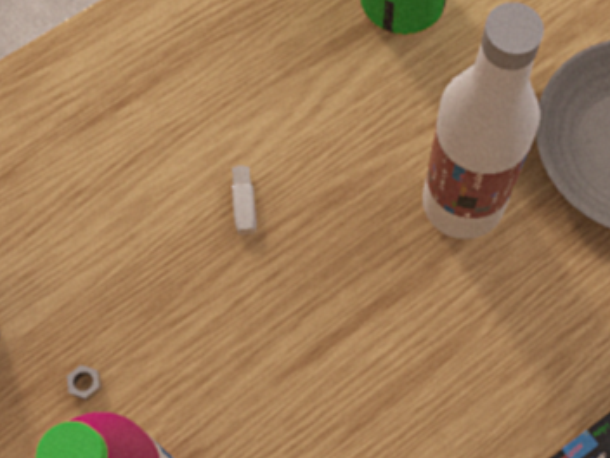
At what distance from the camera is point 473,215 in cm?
68.3

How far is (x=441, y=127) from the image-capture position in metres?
0.611

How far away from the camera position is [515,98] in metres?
0.561

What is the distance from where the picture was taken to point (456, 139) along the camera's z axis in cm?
59.8

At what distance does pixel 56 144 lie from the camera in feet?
2.496

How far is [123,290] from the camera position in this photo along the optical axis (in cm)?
72.1

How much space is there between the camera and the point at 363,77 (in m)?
0.773
